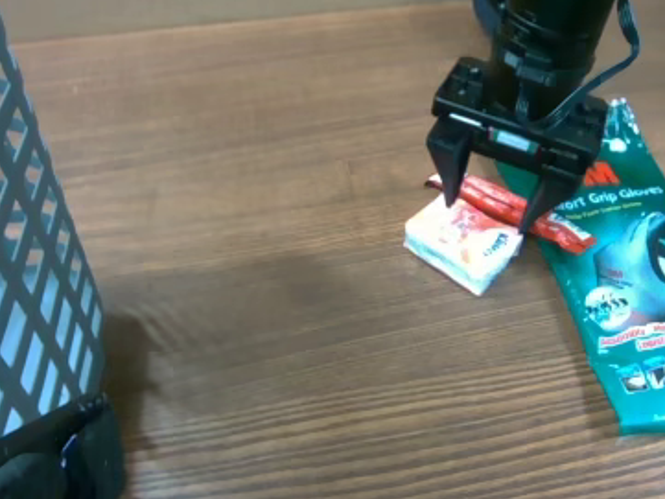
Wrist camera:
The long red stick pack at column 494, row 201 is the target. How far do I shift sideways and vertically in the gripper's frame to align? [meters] Right by 0.065 m / down by 0.127 m.
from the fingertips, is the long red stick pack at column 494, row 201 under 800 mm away Yep.
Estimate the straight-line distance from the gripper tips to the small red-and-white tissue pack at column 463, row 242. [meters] 0.342 m.
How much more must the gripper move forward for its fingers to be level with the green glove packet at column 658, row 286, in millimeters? 286 mm.
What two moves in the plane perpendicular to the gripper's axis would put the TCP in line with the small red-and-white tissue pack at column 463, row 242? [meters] Right by 0.037 m / down by 0.138 m.
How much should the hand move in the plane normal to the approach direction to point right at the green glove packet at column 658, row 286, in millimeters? Right by 175 mm / down by 160 mm.
